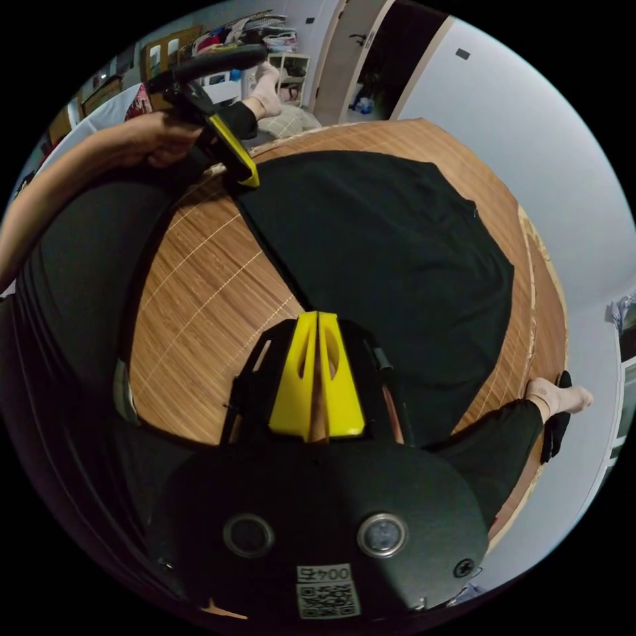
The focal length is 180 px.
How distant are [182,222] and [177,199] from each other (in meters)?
0.083

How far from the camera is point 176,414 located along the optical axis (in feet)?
0.792

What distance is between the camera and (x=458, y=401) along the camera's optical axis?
0.321 m

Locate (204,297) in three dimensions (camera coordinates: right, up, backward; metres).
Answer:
(-0.195, 0.043, -0.278)

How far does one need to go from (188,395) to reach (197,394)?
0.060 ft

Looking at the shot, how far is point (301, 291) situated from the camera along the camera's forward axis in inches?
12.05

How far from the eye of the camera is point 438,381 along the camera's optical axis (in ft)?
1.046

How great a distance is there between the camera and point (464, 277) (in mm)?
385

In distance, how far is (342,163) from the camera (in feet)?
1.252

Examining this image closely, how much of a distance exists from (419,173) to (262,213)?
551 mm

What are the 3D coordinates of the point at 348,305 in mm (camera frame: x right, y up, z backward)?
(51, 29, -311)

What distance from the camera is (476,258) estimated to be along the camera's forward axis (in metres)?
0.417

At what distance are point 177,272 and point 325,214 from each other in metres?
0.311

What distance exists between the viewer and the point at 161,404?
239 millimetres

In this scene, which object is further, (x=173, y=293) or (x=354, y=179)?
(x=354, y=179)

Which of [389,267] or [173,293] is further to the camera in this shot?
[389,267]

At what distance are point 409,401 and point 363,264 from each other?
0.895 ft

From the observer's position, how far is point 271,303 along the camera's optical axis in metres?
0.295

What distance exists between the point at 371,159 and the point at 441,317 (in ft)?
1.624

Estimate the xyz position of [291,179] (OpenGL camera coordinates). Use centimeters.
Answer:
(-6.1, 32.2, -34.3)
